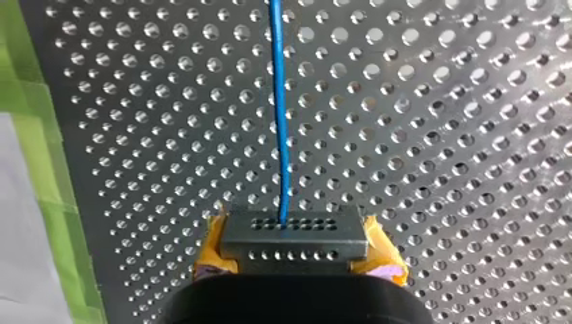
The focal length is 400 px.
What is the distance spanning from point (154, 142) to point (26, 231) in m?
0.188

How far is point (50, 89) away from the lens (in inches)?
11.74

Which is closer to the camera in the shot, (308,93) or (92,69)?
(308,93)

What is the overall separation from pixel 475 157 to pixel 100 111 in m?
0.261

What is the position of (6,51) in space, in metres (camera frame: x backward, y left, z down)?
(-0.291, 0.202, -0.087)

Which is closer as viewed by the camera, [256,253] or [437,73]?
[256,253]

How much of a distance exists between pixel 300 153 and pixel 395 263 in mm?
174

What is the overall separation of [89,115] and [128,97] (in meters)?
0.040

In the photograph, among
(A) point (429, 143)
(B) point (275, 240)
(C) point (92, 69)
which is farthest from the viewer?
(C) point (92, 69)

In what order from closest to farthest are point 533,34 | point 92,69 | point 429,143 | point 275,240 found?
point 275,240 < point 533,34 < point 429,143 < point 92,69

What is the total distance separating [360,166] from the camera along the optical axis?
0.277 meters

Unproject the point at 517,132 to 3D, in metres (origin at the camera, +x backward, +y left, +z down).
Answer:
(-0.246, -0.138, -0.024)

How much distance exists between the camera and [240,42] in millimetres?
252

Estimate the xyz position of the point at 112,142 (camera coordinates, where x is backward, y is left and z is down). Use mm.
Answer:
(-310, 133, -23)

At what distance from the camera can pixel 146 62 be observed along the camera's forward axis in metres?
0.272

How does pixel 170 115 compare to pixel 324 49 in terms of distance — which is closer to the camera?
pixel 324 49

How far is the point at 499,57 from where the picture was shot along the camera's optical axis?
228 mm

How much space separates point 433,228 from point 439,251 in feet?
0.065

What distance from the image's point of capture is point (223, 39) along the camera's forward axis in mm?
254

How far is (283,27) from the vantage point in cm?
24.3

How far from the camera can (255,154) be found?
29.0cm

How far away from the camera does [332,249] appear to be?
11.2 cm

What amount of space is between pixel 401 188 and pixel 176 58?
174 mm
